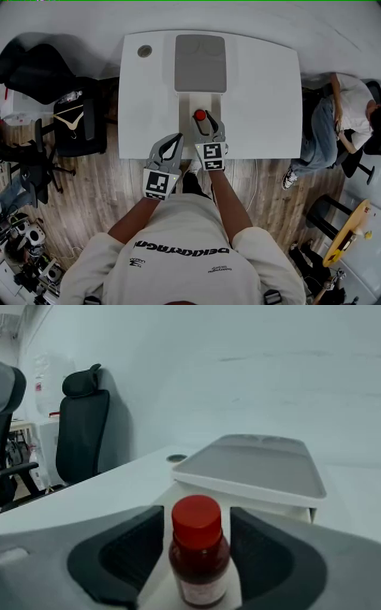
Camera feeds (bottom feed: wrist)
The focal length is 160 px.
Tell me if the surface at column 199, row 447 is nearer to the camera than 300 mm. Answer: no
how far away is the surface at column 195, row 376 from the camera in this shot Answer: The camera is 507 mm from the surface at column 195, row 376.
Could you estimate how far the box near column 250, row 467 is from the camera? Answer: The depth is 237 mm.
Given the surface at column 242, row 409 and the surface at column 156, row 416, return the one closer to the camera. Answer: That's the surface at column 242, row 409.
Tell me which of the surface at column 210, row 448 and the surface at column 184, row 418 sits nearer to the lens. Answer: The surface at column 210, row 448 is closer to the camera.
